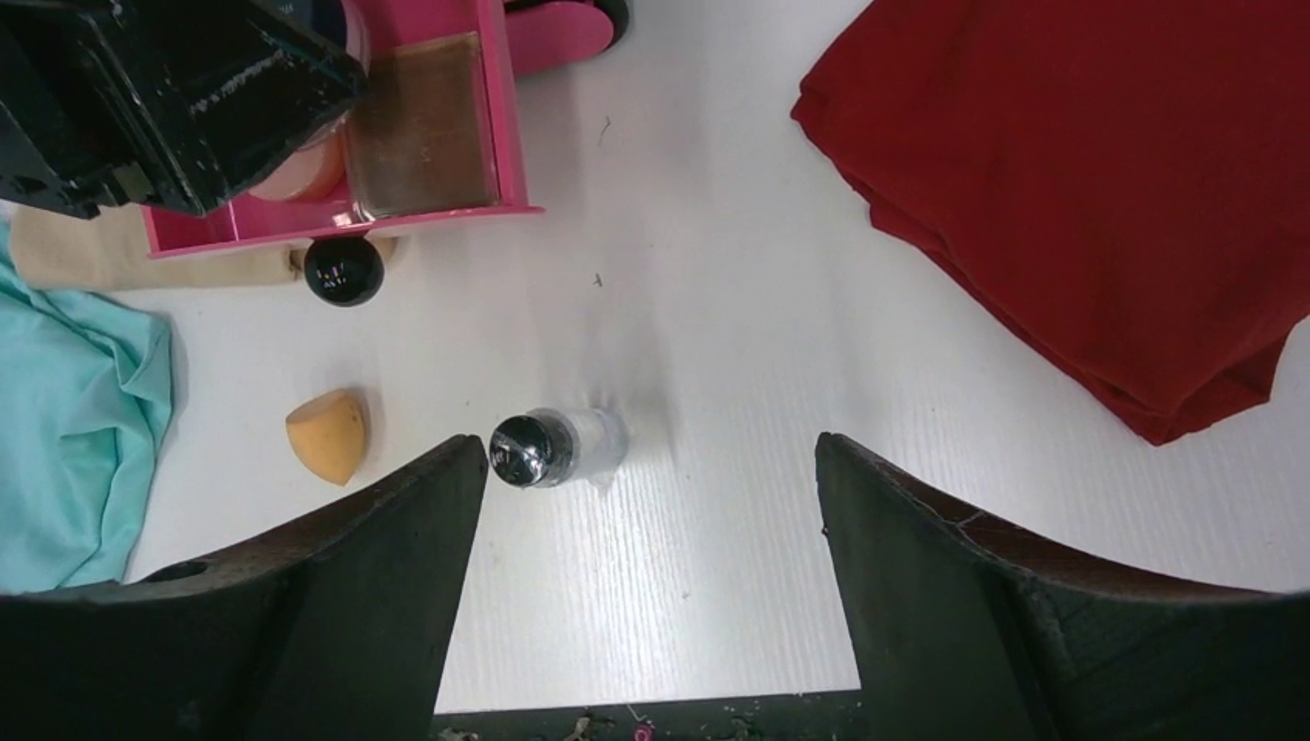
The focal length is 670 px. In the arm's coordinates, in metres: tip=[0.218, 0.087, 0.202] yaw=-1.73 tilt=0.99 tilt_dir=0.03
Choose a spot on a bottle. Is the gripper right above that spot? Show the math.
Bottle: pixel (556, 446)
Going straight down, the gripper lands at: (760, 434)
Offset right in the image ≈ -0.072 m
Offset up in the image ≈ -0.005 m
Image right, in the arm's axes = (cos(yaw), sin(yaw)) = (cos(-1.73), sin(-1.73)) = (-0.159, -0.987)
Image up, in the arm's axes = (-sin(yaw), cos(yaw)) = (0.987, -0.159)
Move = offset right × image right + offset up × image up = -0.072 × (-0.159, -0.987) + (-0.005) × (0.987, -0.159) = (0.007, 0.072) m
Goal = tip + move = (0.218, 0.087) + (0.007, 0.072) = (0.225, 0.159) m
Distance to move = √(0.007² + 0.072²) = 0.072 m
Lined up (within 0.02 m)? 0.072 ≥ 0.02, so no
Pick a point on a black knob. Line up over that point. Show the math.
Black knob: pixel (343, 261)
Going straight down, the gripper lands at: (760, 434)
Offset right in the image ≈ -0.148 m
Offset up in the image ≈ 0.069 m
Image right, in the arm's axes = (cos(yaw), sin(yaw)) = (cos(-1.73), sin(-1.73)) = (-0.159, -0.987)
Image up, in the arm's axes = (-sin(yaw), cos(yaw)) = (0.987, -0.159)
Move = offset right × image right + offset up × image up = -0.148 × (-0.159, -0.987) + 0.069 × (0.987, -0.159) = (0.092, 0.135) m
Goal = tip + move = (0.218, 0.087) + (0.092, 0.135) = (0.310, 0.222) m
Distance to move = √(0.092² + 0.135²) = 0.163 m
Lined up before the move (within 0.02 m)? 0.163 ≥ 0.02, so no
